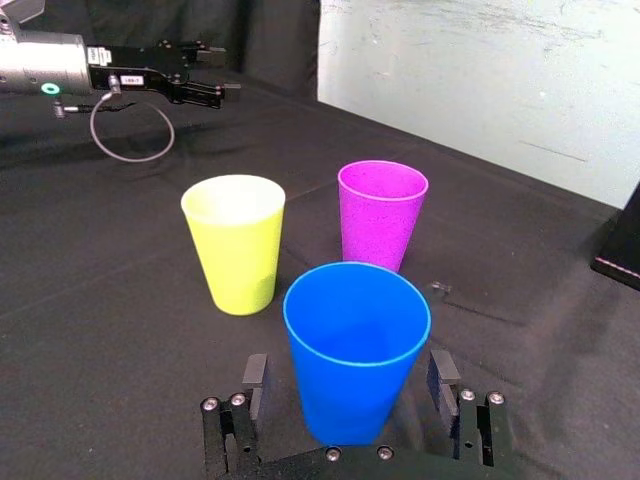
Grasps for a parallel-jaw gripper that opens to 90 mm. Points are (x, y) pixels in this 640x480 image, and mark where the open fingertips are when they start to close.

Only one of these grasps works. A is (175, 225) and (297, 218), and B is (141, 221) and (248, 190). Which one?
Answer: A

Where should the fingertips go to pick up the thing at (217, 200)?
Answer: [[171, 242], [301, 231]]

